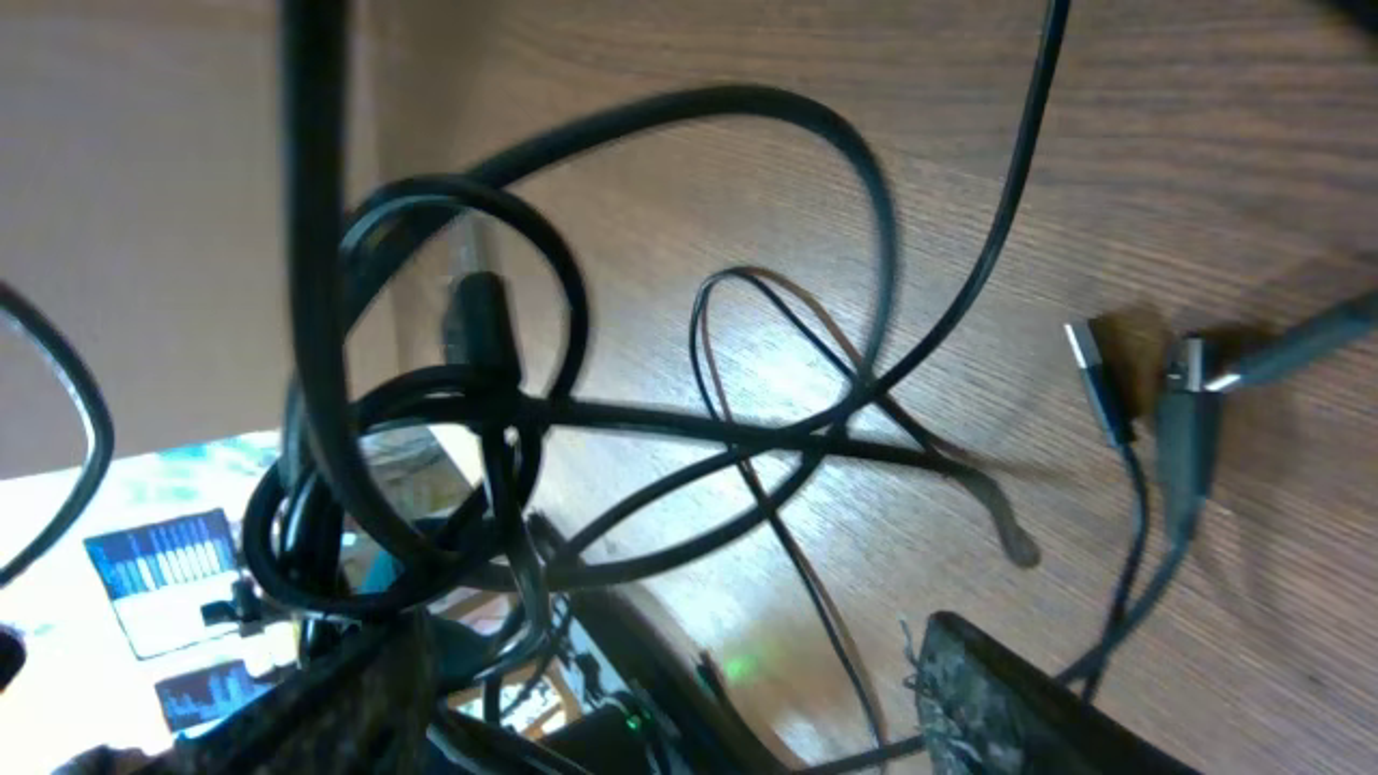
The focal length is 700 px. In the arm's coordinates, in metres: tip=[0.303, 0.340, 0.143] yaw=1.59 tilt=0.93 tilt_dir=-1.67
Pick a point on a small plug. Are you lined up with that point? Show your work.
Small plug: pixel (1107, 407)
Where the gripper would land if it went straight down: (1151, 409)
Error right in the image ~ -0.009 m
Error up in the image ~ -0.002 m
Image right, in the arm's axes = (cos(yaw), sin(yaw)) = (cos(1.59), sin(1.59)) = (-0.019, 1.000)
Image up, in the arm's axes = (-sin(yaw), cos(yaw)) = (-1.000, -0.019)
Move = error right * image right + error up * image up = -0.009 * (-0.019, 1.000) + (-0.002) * (-1.000, -0.019) = (0.002, -0.009) m
Goal = tip + move = (0.303, 0.340) + (0.002, -0.009) = (0.305, 0.331) m
Distance to move = sqrt(0.002**2 + (-0.009)**2) = 0.009 m
Lined up (within 0.02 m)? 0.009 < 0.02, so yes
